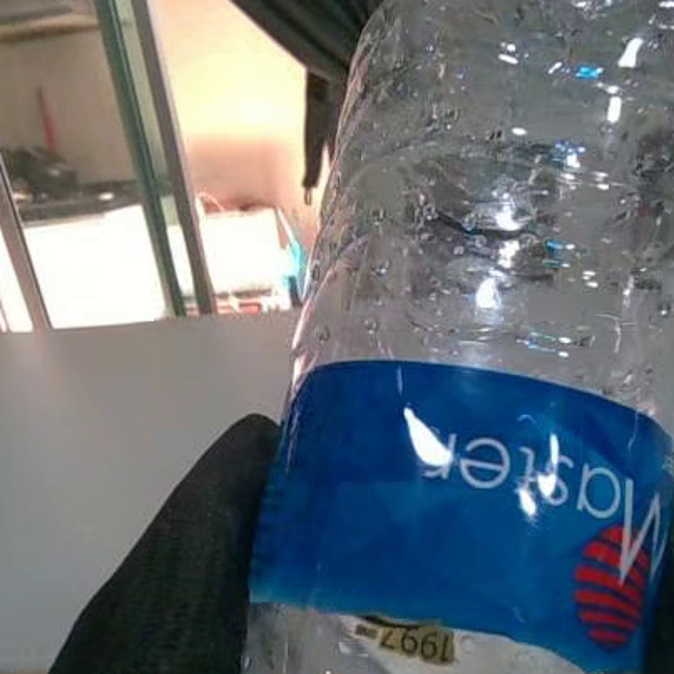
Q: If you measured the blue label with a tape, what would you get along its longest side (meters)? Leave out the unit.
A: 0.043
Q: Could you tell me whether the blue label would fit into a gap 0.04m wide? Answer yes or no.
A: Yes
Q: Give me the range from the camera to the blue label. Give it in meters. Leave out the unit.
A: 0.065
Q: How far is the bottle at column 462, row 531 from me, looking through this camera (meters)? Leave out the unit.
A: 0.065
